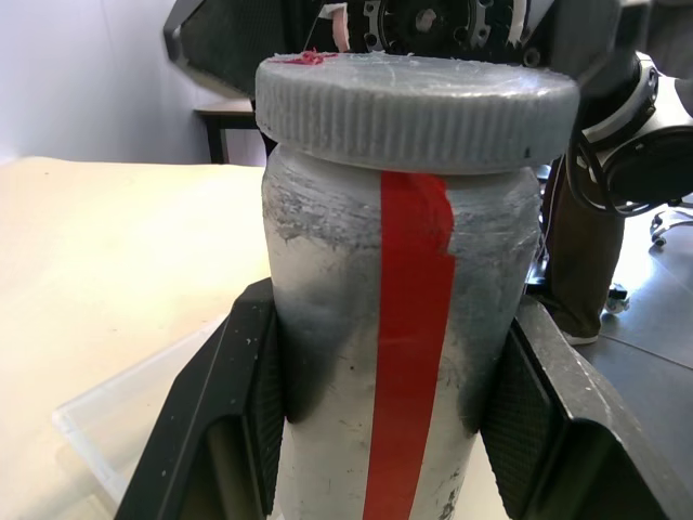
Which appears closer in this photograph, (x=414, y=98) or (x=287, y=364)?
(x=414, y=98)

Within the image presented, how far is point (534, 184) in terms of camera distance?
63 millimetres

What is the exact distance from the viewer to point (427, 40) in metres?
0.116

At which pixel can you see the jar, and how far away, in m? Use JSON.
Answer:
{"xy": [401, 359], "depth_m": 0.065}

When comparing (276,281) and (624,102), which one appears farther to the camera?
(624,102)

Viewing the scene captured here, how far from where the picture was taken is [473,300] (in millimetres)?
62

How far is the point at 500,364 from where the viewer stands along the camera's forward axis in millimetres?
74

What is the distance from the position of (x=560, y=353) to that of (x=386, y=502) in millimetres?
44

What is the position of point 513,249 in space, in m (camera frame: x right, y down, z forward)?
(0.024, -0.002, 0.061)

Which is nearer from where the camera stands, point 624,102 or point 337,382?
point 337,382

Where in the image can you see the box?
(131,416)

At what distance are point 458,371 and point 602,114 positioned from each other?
256 millimetres

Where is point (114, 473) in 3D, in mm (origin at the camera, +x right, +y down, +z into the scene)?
(-104, 96, 191)

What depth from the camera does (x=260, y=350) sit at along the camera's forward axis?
0.067 meters

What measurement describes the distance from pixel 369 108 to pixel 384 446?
5.6cm

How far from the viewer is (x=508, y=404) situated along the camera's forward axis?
7.1cm

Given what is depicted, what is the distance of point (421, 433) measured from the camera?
0.073m

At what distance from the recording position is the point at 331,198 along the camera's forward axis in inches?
2.32
